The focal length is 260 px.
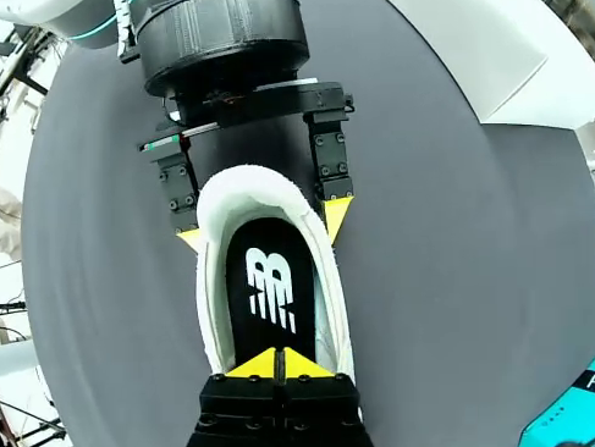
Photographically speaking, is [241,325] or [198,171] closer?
[241,325]

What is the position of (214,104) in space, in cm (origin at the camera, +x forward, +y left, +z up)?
(12.8, 4.5, 6.8)

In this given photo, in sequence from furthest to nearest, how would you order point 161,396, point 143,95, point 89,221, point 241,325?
point 143,95 → point 89,221 → point 161,396 → point 241,325

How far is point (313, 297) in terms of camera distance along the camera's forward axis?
0.537 feet

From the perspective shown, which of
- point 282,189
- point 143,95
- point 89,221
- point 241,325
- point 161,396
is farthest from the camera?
point 143,95

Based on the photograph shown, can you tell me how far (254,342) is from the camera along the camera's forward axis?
0.158 m

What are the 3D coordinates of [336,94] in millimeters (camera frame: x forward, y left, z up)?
(136, -23, 76)

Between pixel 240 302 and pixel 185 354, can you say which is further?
pixel 185 354

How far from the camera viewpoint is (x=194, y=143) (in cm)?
23.4

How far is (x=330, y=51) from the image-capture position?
25.0 cm

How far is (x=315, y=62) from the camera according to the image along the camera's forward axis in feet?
0.810

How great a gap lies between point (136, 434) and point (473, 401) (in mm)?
381

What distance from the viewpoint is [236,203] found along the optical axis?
116 mm

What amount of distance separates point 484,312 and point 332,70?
0.952ft

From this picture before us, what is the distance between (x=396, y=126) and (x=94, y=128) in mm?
372

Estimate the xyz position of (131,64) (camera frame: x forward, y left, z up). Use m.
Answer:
(0.274, 0.242, 0.255)

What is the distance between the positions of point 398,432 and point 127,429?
30.5 centimetres

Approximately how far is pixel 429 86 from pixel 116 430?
0.557 metres

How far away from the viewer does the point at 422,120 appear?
22.8 centimetres

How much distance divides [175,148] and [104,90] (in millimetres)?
297

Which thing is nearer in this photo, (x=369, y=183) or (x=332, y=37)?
(x=369, y=183)

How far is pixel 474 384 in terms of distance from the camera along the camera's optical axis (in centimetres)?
17.5

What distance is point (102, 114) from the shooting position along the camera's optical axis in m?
0.257
